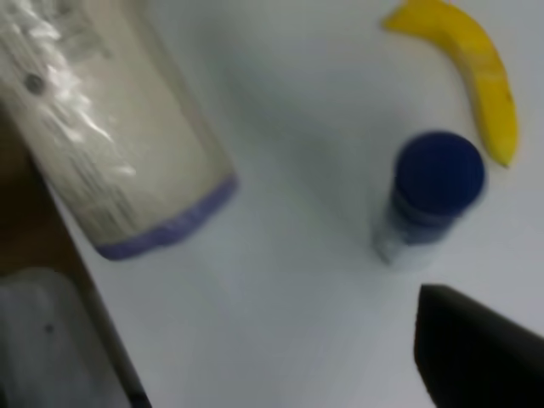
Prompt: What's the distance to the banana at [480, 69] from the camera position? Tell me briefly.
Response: The depth of the banana at [480, 69] is 0.456 m.

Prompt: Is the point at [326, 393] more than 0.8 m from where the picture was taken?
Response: No

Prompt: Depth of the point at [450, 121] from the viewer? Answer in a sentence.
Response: The point at [450, 121] has a depth from the camera of 0.463 m.

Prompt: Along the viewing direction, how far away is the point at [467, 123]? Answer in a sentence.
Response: The point at [467, 123] has a depth from the camera of 0.460 m.

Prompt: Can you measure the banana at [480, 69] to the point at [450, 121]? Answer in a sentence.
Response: The actual distance between the banana at [480, 69] and the point at [450, 121] is close to 0.050 m.

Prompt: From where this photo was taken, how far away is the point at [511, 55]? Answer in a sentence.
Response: Relative to the camera, the point at [511, 55] sits at a depth of 0.479 m.

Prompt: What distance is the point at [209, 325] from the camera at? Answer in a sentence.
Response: In this image, the depth of the point at [209, 325] is roughly 0.444 m.

